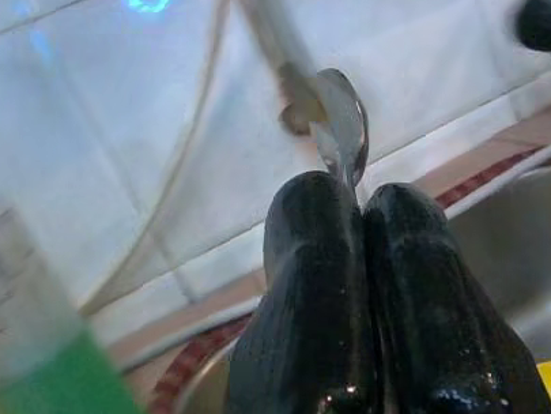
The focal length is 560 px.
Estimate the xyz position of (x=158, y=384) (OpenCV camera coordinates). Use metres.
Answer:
(-0.081, 0.124, 0.394)

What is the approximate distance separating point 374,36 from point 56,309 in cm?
35.3

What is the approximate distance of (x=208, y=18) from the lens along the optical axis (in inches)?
18.17

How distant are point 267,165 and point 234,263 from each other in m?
0.092

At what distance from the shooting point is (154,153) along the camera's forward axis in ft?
1.538

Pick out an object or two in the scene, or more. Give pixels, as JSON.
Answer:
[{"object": "metal spoon", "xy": [342, 125]}]

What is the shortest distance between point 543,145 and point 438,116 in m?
0.103

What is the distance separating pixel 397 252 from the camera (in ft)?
0.238

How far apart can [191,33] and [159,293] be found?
0.735 ft

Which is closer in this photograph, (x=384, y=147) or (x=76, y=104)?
(x=76, y=104)

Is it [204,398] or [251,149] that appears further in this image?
[251,149]

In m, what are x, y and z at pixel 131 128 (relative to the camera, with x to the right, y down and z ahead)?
(-0.119, -0.065, 0.463)

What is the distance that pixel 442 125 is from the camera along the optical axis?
0.526 m

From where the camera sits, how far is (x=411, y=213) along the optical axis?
81mm

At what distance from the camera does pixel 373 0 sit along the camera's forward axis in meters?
0.491

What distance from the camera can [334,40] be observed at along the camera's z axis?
488 mm

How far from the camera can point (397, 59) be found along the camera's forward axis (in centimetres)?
50.5

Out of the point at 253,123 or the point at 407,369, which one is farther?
the point at 253,123
